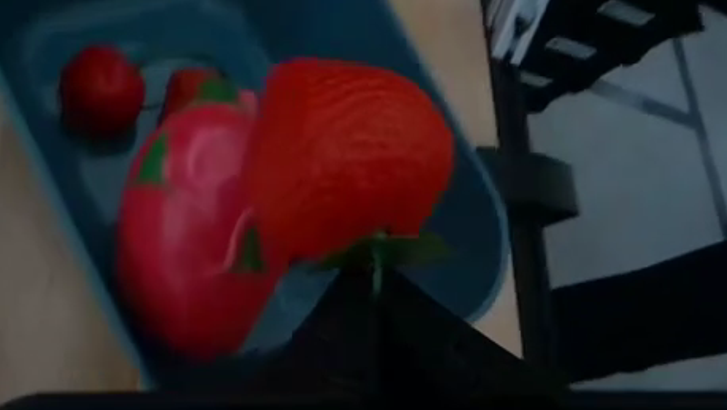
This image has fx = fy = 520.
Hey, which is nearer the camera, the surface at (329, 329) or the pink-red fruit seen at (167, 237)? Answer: the surface at (329, 329)
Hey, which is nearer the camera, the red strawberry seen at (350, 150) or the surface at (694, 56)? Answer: the red strawberry seen at (350, 150)
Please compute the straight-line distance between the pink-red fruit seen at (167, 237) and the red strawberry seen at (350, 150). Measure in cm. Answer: ~5.1 centimeters
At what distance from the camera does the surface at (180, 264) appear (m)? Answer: ~0.115 meters
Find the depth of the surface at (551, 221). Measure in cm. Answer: ~24.5 centimeters
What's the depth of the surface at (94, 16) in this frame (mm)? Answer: ~165 millimeters
